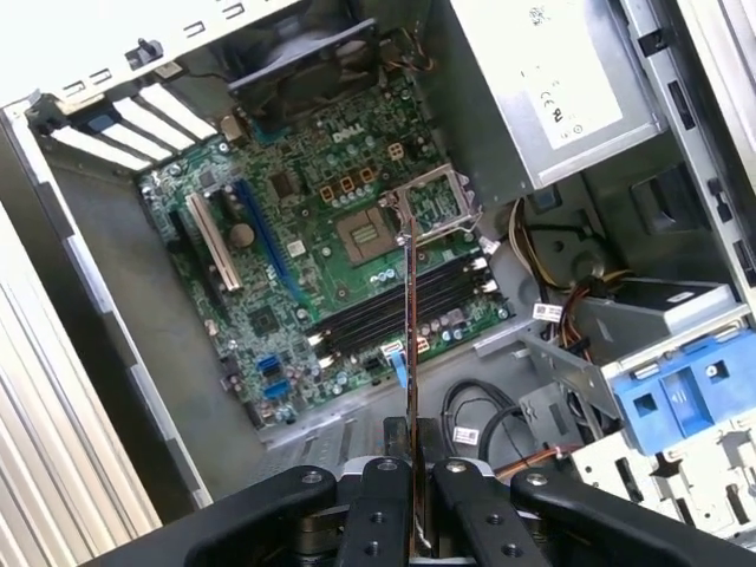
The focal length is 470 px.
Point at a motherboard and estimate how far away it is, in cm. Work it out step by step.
Location: (279, 227)
Edges: (193, 299), (465, 181)
Size in the image = sqrt((465 - 193)^2 + (299 - 181)^2) = 296 px
Actual size: about 24.6 cm
Depth = focal length * actual size / size in the image = 470 * 24.6 / 296 = 39.1 cm
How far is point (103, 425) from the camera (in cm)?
41.9
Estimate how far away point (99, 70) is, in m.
0.234
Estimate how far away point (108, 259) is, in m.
0.310
